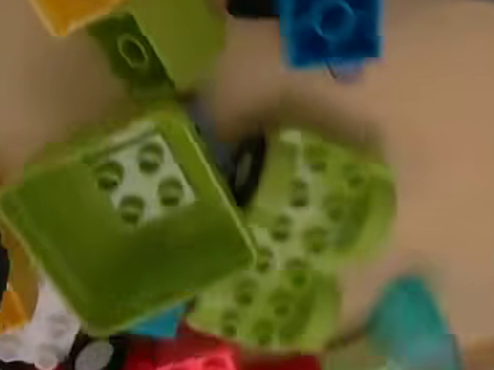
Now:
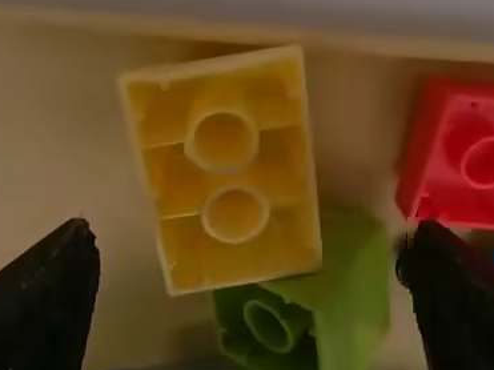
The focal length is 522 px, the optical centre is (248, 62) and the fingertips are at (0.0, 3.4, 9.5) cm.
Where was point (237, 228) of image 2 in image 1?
out of view
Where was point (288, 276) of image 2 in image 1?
[120, 4]
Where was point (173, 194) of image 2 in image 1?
out of view
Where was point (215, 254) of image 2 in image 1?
[73, 6]
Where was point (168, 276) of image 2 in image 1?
[50, 27]
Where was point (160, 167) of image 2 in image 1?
out of view
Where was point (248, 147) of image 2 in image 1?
out of view
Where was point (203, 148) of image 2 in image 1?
out of view
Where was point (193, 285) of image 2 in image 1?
[65, 28]
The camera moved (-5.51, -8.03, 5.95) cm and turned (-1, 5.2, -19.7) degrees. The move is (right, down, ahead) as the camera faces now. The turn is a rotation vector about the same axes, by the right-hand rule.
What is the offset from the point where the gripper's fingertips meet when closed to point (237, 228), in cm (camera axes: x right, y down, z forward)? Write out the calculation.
Match in image 1: out of view, so can't triangulate
Depth ≈ 10.2 cm
Right of the camera = (x - centre x) · depth / focal length = (237 - 248) · 10.2 / 522 = -0.2 cm
Down from the camera = (y - centre y) · depth / focal length = (228 - 62) · 10.2 / 522 = 3.2 cm
Offset = (right, down, depth) - fingertips = (-0.2, 3.2, 10.2) - (0.0, 3.4, 9.5) = (-0.2, -0.2, 0.7) cm
Is that point where the fingertips would close? maybe
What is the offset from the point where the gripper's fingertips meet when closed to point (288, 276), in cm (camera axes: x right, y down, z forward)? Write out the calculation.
Match in image 1: (120, 4)
Lens distortion: small
Corrected for the turn = (120, 4) rotated by (1, -5.2, 19.7) degrees = (99, -56)
Disparity in y = -56 - 276 = -332 px
Pixels from centre = -56 - 62 = -118 px
Depth = (focal length · move down - pixels from centre · move ahead) / disparity = (522 · (-8.03) - (-118) · 5.95) / (-332) = (-4191.66 - (-702.1)) / (-332) = -3489.56 / (-332) = 10.5 cm
Right of the camera = (x - centre x) · depth / focal length = (288 - 248) · 10.5 / 522 = 0.8 cm
Down from the camera = (y - centre y) · depth / focal length = (276 - 62) · 10.5 / 522 = 4.3 cm
Offset = (right, down, depth) - fingertips = (0.8, 4.3, 10.5) - (0.0, 3.4, 9.5) = (0.8, 0.9, 1.0) cm
Is that point where the fingertips would close? maybe
